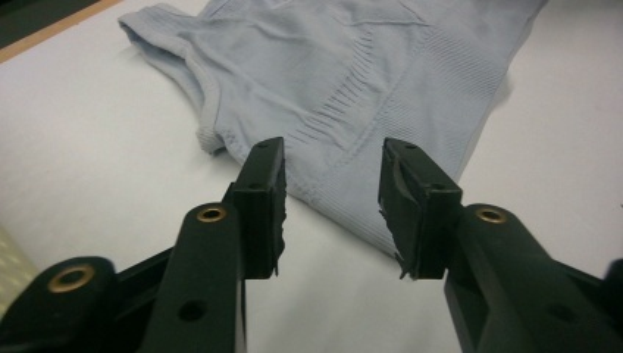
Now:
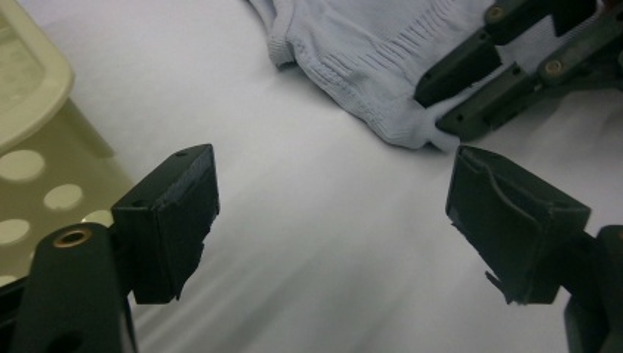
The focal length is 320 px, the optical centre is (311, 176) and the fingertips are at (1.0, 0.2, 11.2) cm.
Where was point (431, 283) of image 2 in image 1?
out of view
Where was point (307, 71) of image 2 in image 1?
[240, 160]
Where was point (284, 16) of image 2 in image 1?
[211, 105]
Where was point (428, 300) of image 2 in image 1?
out of view
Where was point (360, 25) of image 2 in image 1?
[287, 99]
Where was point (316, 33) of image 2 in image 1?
[244, 119]
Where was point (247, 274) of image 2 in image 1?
out of view
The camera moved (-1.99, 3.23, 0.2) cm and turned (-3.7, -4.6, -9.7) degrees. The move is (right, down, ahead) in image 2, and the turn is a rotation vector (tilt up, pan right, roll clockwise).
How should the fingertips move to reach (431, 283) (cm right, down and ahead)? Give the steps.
Match in image 1: out of view, so can't triangulate
Depth ≈ 12.4 cm
Right of the camera = (x − centre x) × depth ÷ focal length = (431 − 311) × 12.4 ÷ 320 = 4.7 cm
Down from the camera = (y − centre y) × depth ÷ focal length = (283 − 176) × 12.4 ÷ 320 = 4.1 cm
From the fingertips = (right, down, depth) − fingertips = (4.7, 4.1, 12.4) − (1.0, 0.2, 11.2) = (3.7, 3.9, 1.2) cm
Would the fingertips close on that exact spot? no
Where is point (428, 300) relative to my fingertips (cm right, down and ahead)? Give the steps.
Match in image 1: out of view, so can't triangulate
Depth ≈ 12.0 cm
Right of the camera = (x − centre x) × depth ÷ focal length = (428 − 311) × 12.0 ÷ 320 = 4.4 cm
Down from the camera = (y − centre y) × depth ÷ focal length = (300 − 176) × 12.0 ÷ 320 = 4.7 cm
From the fingertips = (right, down, depth) − fingertips = (4.4, 4.7, 12.0) − (1.0, 0.2, 11.2) = (3.4, 4.5, 0.8) cm
Would the fingertips close on that exact spot? no
